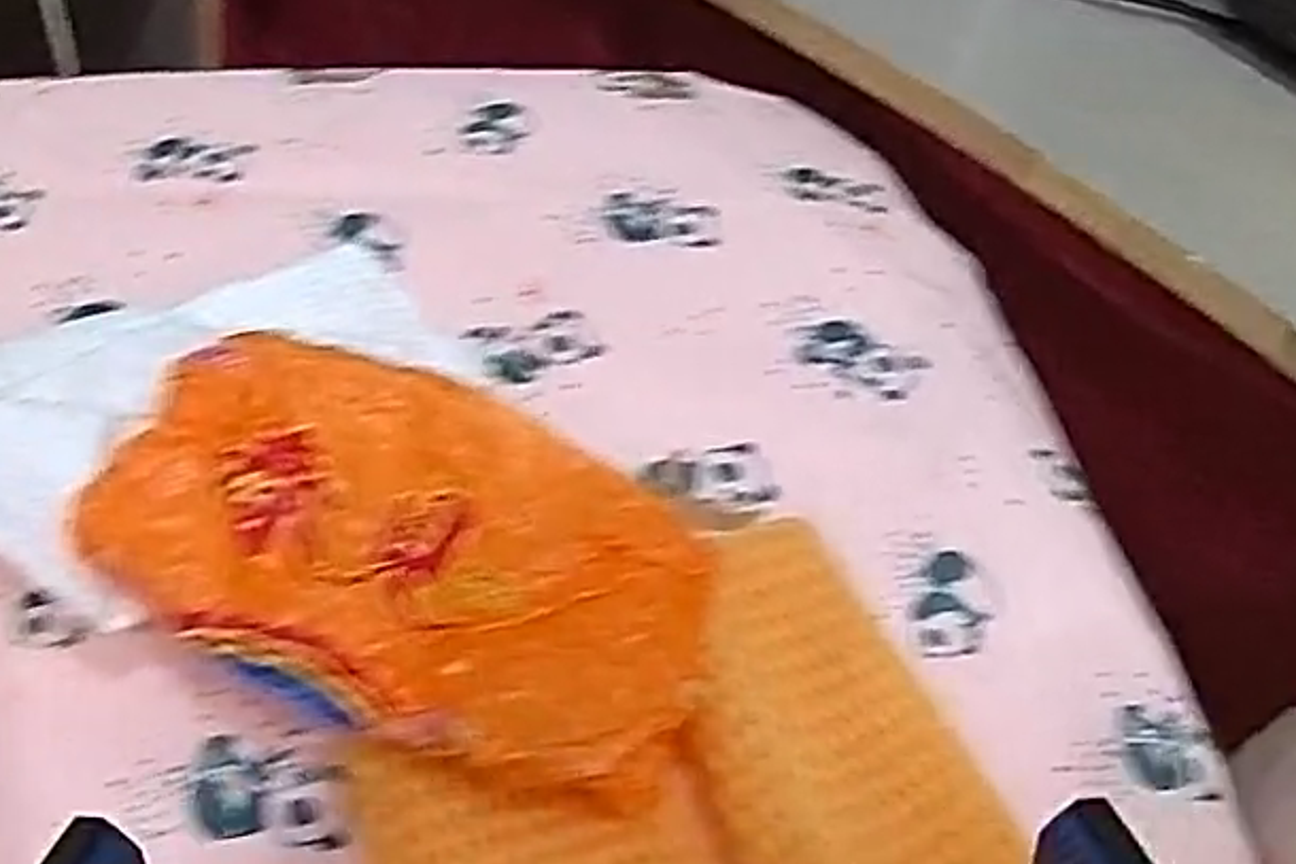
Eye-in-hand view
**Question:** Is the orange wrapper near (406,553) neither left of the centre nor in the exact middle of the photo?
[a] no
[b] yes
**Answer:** a

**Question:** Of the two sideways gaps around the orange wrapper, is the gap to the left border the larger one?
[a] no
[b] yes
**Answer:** a

